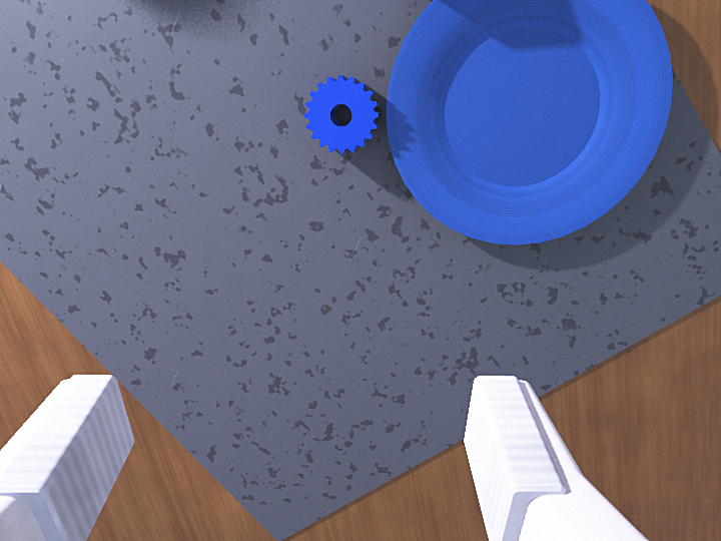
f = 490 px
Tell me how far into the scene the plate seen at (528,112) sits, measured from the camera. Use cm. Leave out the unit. 30.7
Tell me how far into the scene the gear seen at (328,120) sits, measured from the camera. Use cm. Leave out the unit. 29.9
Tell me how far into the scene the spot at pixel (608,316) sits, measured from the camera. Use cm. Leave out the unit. 35.1
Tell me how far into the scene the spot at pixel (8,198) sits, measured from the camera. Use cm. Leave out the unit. 35.6
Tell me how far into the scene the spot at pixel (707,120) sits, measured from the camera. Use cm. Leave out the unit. 30.7
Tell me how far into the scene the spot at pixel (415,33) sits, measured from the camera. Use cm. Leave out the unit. 28.8
